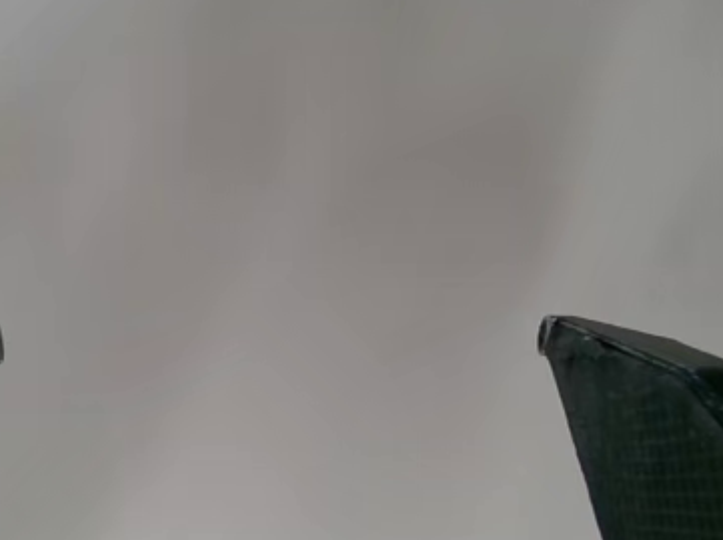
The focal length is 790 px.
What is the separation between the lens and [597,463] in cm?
9.4

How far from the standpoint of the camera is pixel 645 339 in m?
0.093

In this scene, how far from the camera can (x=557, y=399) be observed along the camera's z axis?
0.408ft

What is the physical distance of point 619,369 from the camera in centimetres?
8.9

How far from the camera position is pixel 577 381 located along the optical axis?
0.099 m

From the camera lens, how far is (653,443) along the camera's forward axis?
8.2 centimetres

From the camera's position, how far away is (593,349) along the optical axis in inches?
3.75
